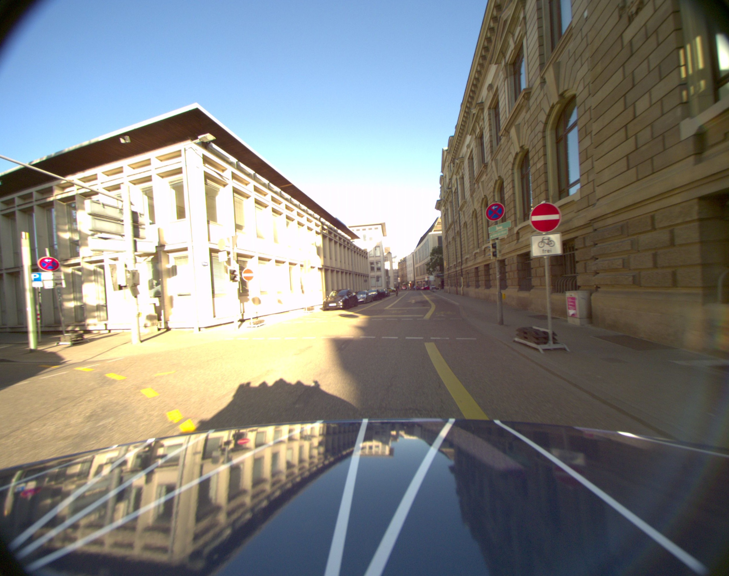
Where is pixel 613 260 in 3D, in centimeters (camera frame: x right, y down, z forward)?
(607, -74, 628)

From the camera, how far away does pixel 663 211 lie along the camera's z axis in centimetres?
497

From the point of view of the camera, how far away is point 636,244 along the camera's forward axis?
222 inches

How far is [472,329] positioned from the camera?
897 cm

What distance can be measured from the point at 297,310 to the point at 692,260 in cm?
2027

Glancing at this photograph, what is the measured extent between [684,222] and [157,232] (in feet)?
57.6

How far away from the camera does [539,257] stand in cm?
505

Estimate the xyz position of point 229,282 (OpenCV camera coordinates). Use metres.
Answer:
(-7.45, -0.46, 13.93)

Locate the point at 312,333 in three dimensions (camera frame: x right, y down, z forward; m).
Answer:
(-2.12, 1.69, 10.21)

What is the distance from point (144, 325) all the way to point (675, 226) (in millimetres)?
18057

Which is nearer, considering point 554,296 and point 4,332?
point 554,296

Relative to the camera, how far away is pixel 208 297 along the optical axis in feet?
39.5

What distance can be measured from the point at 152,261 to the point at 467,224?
25.3m

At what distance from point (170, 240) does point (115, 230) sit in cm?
311

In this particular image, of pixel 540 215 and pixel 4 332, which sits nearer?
pixel 540 215

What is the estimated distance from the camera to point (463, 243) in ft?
90.3

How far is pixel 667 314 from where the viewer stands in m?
4.91

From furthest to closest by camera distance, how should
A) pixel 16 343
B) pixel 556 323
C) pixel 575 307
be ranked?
pixel 16 343, pixel 556 323, pixel 575 307

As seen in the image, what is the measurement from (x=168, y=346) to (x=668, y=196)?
567 inches

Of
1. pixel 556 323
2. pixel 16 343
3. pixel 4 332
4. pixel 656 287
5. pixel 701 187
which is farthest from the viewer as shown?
pixel 4 332

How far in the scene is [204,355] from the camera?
7.74 metres

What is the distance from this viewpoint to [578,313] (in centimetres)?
739

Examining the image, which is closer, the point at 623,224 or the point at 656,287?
the point at 656,287
